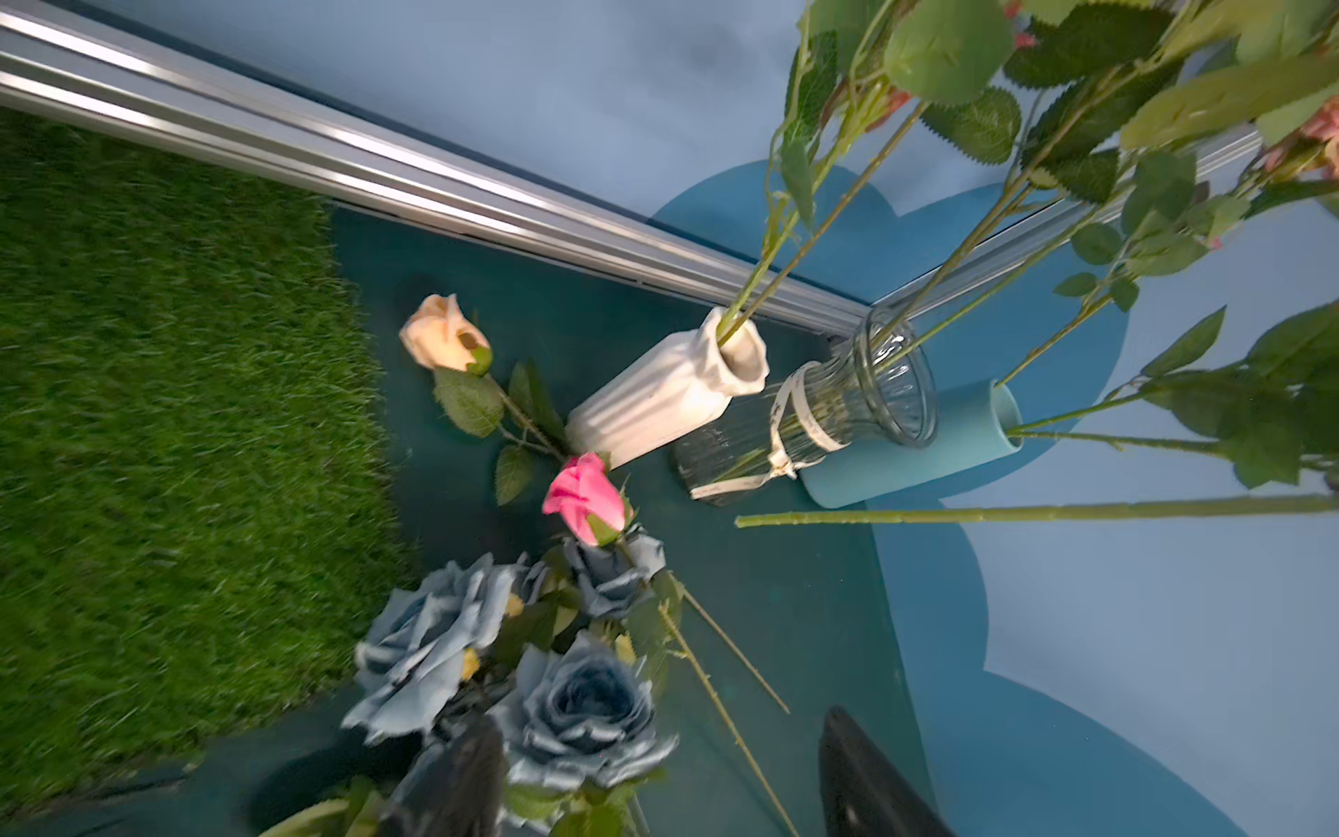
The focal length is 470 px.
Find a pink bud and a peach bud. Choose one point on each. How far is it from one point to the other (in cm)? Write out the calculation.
Pink bud: at (586, 495), depth ≈ 29.0 cm
Peach bud: at (443, 334), depth ≈ 30.5 cm
Difference across the image ≈ 13.7 cm
Depth difference = 30.5 − 29.0 = 1.5 cm
Straight-line distance = √(difference across the image² + depth difference²) = √(13.7² + 1.5²) = 13.8 cm
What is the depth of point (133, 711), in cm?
21.0
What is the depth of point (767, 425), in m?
0.355
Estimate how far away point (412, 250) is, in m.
0.334
